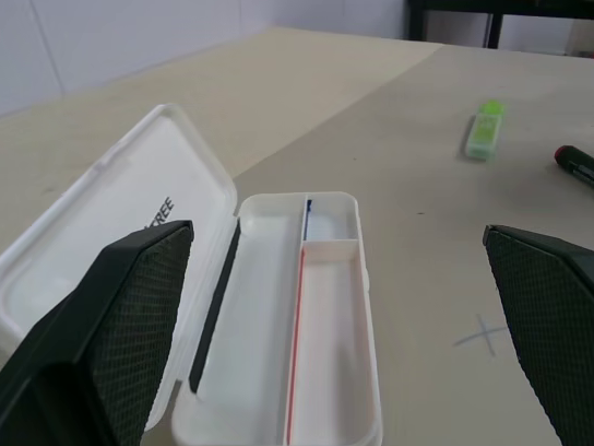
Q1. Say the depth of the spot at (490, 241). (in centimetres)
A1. The spot at (490, 241) sits about 10.1 centimetres away.

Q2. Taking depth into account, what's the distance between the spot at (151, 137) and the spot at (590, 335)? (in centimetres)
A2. Estimated: 21.1 centimetres.

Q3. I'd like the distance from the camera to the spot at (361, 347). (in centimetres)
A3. About 21.7 centimetres.

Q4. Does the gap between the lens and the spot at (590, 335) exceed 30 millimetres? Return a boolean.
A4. True

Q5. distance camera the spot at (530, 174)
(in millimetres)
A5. Maybe 359 millimetres.

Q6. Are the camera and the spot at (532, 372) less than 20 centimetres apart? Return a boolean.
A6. True

